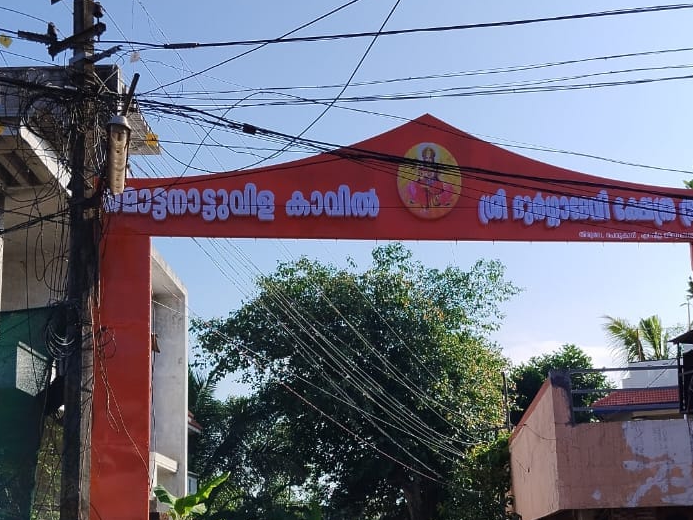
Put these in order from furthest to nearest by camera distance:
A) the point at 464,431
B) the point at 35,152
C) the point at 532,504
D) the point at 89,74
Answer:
the point at 464,431 → the point at 532,504 → the point at 35,152 → the point at 89,74

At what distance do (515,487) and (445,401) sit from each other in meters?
10.5

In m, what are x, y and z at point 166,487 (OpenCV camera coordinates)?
(-3.50, 4.43, 20.64)

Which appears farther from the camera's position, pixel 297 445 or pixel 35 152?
pixel 297 445

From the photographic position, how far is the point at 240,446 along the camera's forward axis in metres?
37.4

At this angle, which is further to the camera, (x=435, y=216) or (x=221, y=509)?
(x=221, y=509)

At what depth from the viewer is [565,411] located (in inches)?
589

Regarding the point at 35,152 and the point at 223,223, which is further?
the point at 35,152

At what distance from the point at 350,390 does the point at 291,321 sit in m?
3.10

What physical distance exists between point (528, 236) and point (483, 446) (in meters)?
14.5

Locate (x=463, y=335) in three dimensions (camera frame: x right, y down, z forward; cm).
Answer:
(378, 244, 3400)

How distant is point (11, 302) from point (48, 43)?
31.9ft

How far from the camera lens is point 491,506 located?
22.5m

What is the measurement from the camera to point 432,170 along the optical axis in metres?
10.0

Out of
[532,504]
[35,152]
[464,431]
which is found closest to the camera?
[35,152]

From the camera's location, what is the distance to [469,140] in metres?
10.1

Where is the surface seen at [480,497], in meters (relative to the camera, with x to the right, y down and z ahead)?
(2.92, 5.17, 22.77)

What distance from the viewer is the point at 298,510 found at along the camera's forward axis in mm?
36536

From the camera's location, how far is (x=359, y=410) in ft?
101

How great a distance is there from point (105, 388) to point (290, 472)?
27413 mm

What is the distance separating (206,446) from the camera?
3776 centimetres

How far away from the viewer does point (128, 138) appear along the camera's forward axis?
8987 millimetres

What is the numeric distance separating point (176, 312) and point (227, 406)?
17704 millimetres
